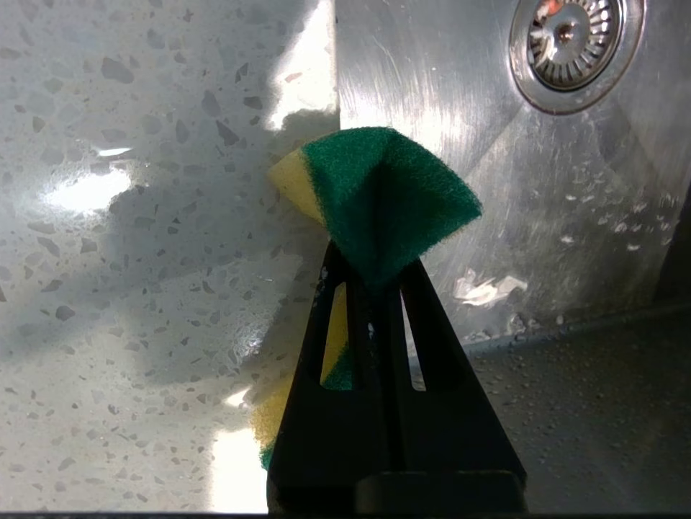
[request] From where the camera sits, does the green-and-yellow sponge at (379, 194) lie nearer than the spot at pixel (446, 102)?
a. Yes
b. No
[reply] a. Yes
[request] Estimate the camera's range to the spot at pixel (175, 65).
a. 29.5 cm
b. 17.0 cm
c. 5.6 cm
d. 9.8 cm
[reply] d. 9.8 cm
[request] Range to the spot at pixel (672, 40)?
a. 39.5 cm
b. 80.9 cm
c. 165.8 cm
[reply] a. 39.5 cm
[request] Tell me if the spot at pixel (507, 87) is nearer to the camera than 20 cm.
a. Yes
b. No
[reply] b. No
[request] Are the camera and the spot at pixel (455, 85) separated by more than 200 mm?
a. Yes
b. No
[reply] a. Yes
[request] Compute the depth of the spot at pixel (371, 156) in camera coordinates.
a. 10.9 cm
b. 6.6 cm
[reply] a. 10.9 cm
